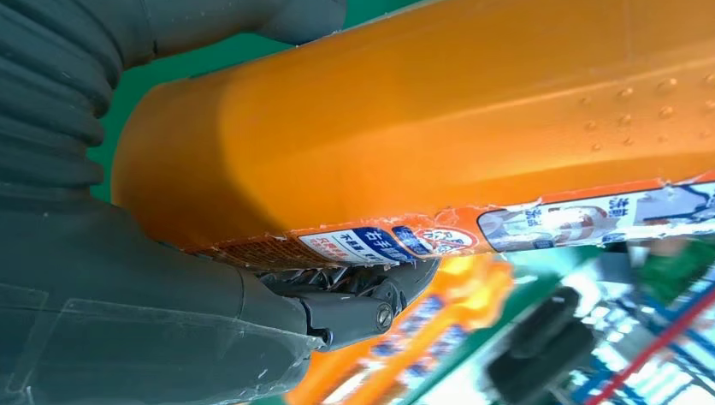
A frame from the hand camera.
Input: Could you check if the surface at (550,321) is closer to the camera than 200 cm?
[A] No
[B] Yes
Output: B
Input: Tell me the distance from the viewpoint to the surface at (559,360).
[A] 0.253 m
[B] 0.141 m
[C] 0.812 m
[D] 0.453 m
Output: C
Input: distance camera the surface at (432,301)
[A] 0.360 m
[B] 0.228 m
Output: A
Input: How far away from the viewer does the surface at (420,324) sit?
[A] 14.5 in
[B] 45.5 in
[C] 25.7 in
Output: A
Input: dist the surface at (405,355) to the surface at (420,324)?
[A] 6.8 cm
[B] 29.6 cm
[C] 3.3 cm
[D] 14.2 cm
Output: A
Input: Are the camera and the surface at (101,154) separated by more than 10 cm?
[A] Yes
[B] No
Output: A
